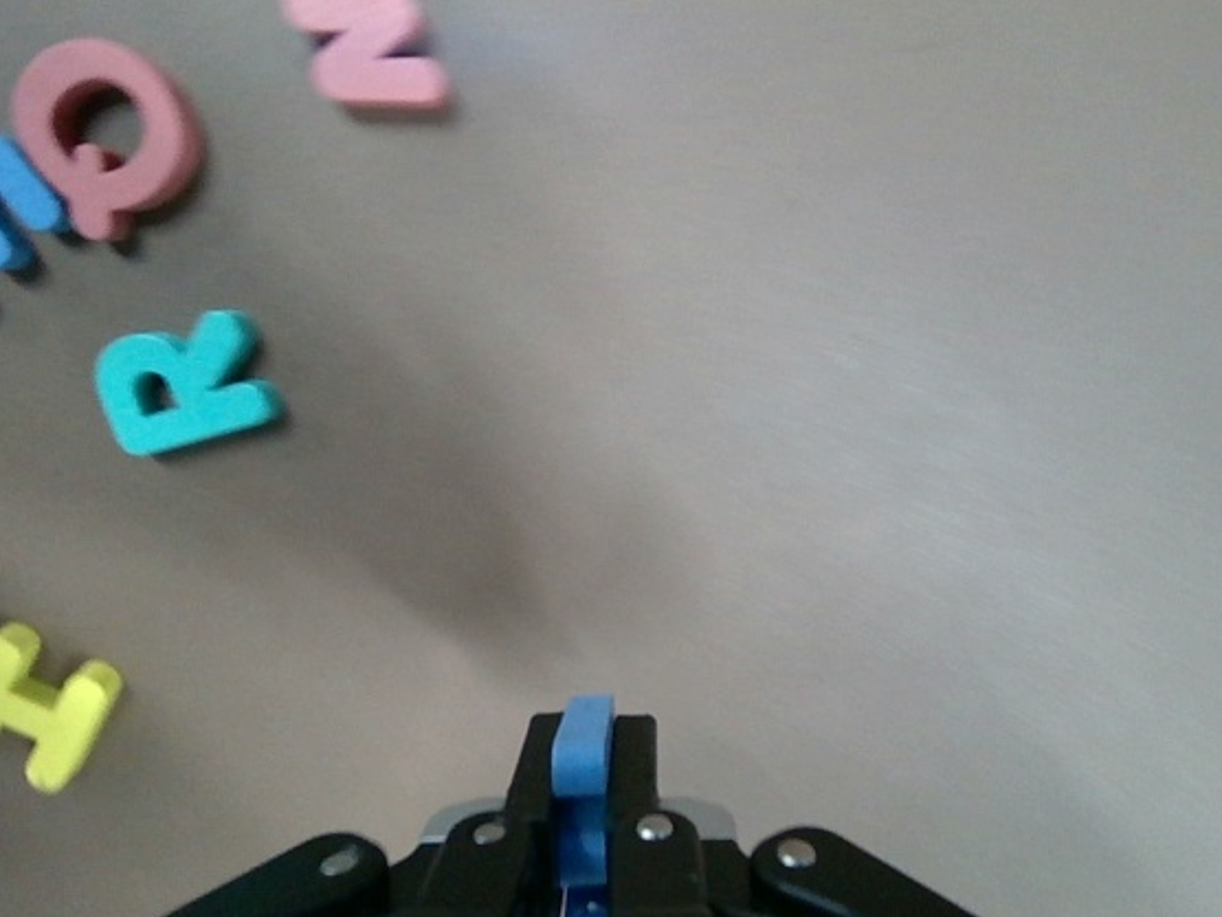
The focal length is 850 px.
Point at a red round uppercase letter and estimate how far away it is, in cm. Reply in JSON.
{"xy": [104, 185], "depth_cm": 17.4}
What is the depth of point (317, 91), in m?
0.180
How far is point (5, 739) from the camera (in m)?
0.205
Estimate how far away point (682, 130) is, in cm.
18.5
